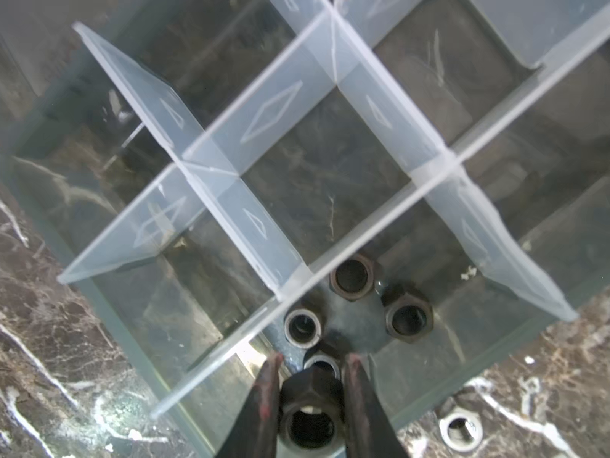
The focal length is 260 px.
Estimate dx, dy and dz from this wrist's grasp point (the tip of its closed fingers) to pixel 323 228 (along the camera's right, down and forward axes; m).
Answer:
(0.008, -0.051, 0.050)

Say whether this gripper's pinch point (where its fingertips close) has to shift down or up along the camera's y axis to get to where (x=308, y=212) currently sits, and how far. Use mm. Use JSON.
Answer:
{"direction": "up", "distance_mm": 59}

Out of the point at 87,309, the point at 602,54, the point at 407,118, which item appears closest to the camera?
the point at 407,118

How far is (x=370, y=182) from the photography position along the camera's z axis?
0.139 metres

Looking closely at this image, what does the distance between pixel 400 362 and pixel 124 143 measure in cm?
20.4

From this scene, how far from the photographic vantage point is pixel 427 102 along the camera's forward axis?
13.3cm

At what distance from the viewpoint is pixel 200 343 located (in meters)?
0.154

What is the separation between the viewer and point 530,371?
0.445ft

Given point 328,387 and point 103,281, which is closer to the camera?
point 328,387

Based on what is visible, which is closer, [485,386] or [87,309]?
[485,386]

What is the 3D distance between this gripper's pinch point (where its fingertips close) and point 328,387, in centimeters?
0.8

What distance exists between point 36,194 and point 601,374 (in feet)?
0.970

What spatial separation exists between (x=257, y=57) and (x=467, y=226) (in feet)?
0.446

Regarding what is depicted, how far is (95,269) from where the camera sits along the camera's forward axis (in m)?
0.119

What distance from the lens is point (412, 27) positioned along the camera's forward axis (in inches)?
5.16

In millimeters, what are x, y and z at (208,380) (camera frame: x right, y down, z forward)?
(-61, 90, 166)

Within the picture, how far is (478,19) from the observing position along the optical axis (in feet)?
0.410

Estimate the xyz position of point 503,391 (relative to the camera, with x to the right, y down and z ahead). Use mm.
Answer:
(110, 83, 138)

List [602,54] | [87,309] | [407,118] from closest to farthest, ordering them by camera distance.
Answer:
1. [407,118]
2. [602,54]
3. [87,309]

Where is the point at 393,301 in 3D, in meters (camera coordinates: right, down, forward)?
(0.045, 0.034, 0.127)

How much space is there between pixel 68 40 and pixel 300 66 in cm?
17.1

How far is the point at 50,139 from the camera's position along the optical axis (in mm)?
129

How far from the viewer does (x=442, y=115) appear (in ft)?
0.434

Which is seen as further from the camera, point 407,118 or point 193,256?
point 193,256

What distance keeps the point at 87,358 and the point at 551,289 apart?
0.256 meters

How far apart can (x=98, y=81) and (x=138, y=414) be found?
0.189 metres

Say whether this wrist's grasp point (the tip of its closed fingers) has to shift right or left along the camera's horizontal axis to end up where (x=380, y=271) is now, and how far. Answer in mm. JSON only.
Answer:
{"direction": "right", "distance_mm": 39}
